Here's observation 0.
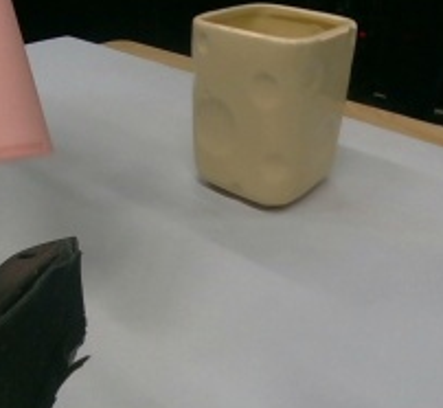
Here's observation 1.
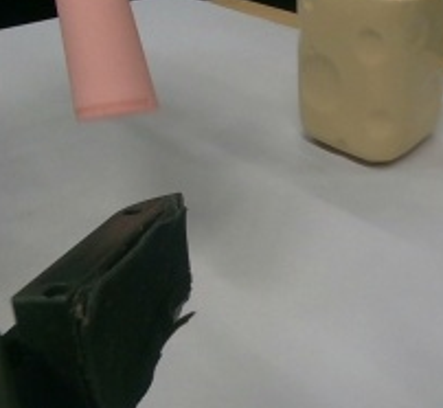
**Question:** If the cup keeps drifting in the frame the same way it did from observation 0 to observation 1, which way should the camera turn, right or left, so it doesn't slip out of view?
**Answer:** right

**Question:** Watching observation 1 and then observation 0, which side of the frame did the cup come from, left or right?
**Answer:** right

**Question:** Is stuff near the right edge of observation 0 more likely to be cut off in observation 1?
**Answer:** yes

